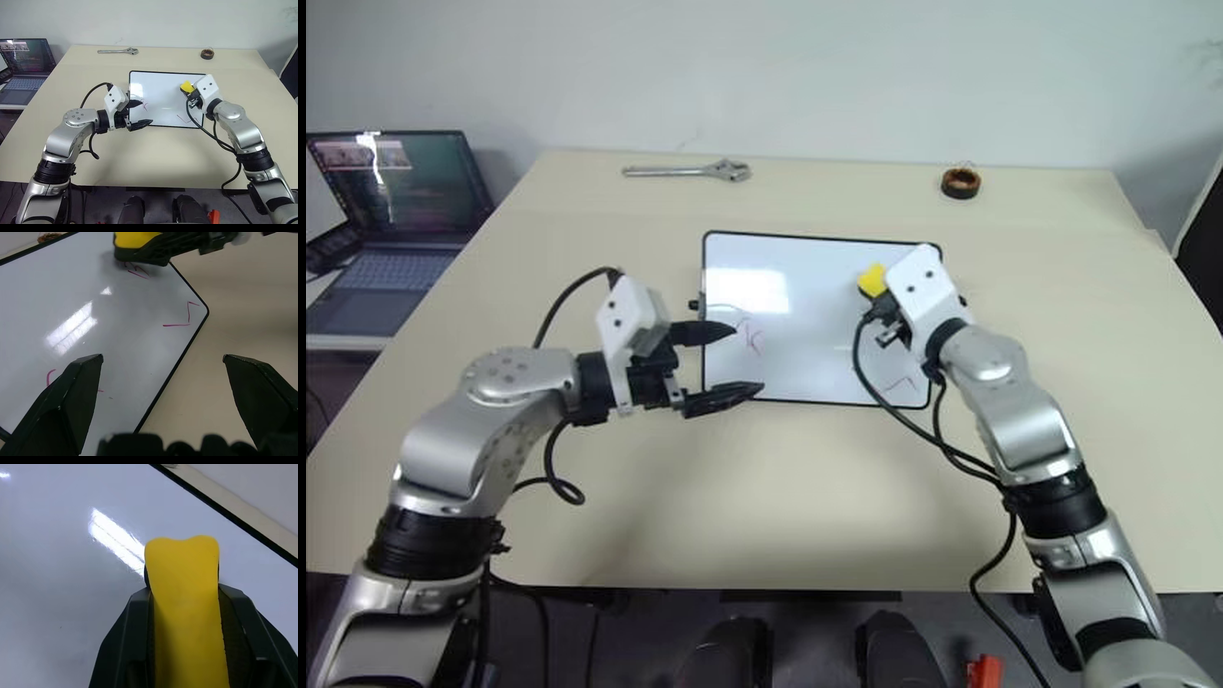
the yellow eraser located at column 184, row 620 distance to camera:
87 mm.
the surface at column 224, row 531 distance to camera:
131 mm.
the surface at column 296, row 656 distance to camera:
62 mm.
the surface at column 261, row 540 distance to camera:
130 mm.
the surface at column 170, row 477 distance to camera:
145 mm.
